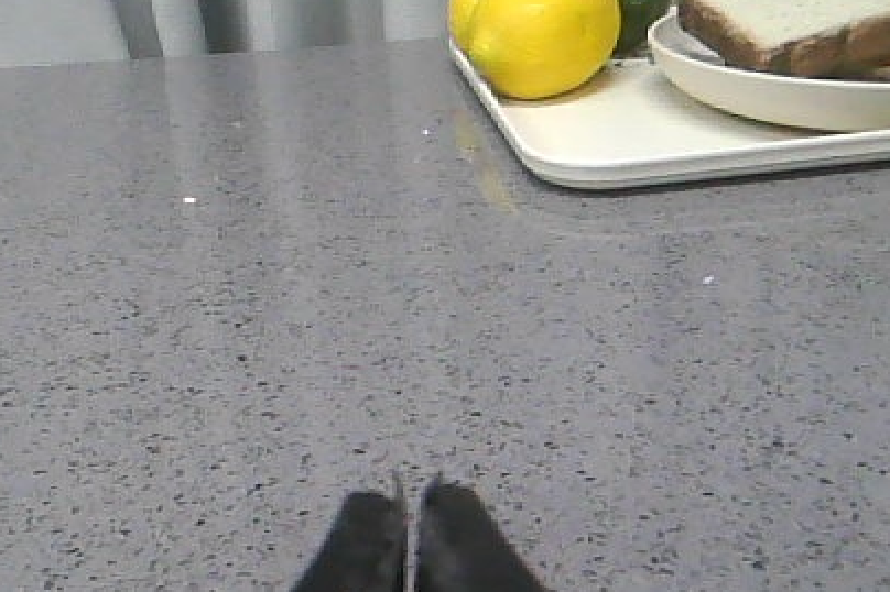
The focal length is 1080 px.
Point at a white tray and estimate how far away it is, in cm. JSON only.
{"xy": [626, 130], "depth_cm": 48.2}
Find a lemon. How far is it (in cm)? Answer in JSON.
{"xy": [543, 27], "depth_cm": 50.3}
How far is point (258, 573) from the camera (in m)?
0.23
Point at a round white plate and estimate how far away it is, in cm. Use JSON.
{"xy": [831, 104], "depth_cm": 43.3}
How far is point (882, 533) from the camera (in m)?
0.23
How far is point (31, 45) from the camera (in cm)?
67.9
